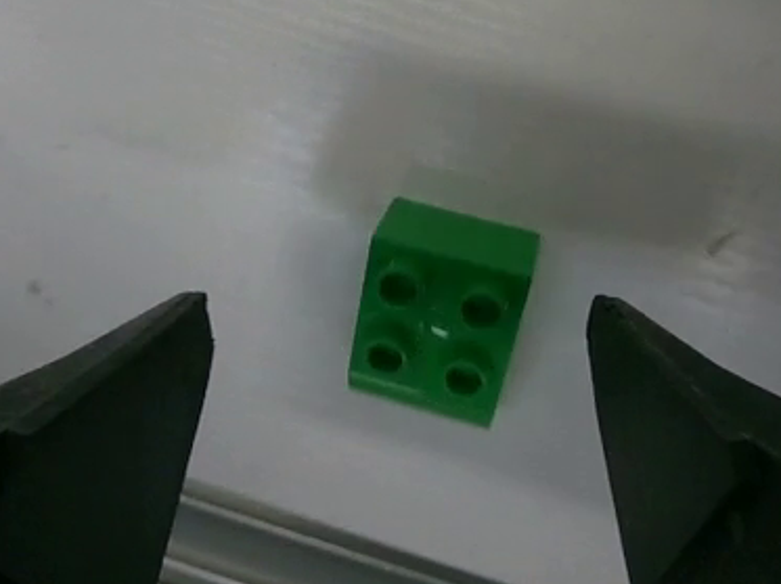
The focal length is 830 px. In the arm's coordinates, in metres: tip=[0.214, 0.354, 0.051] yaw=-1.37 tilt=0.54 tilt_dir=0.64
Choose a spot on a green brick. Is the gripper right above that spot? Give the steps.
Green brick: at (444, 275)
Going straight down, the gripper lands at: (412, 290)
Gap right in the image ~ 0.006 m
Gap up in the image ~ 0.003 m
Image right, in the arm's axes = (cos(yaw), sin(yaw)) = (cos(-1.37), sin(-1.37)) = (0.199, -0.980)
Image up, in the arm's axes = (-sin(yaw), cos(yaw)) = (0.980, 0.199)
Move = gap right * image right + gap up * image up = 0.006 * (0.199, -0.980) + 0.003 * (0.980, 0.199) = (0.004, -0.005) m
Goal = tip + move = (0.214, 0.354) + (0.004, -0.005) = (0.218, 0.349) m
Length of the move = sqrt(0.004**2 + (-0.005)**2) = 0.006 m
Lined up (within 0.02 m)? 0.006 < 0.02, so yes
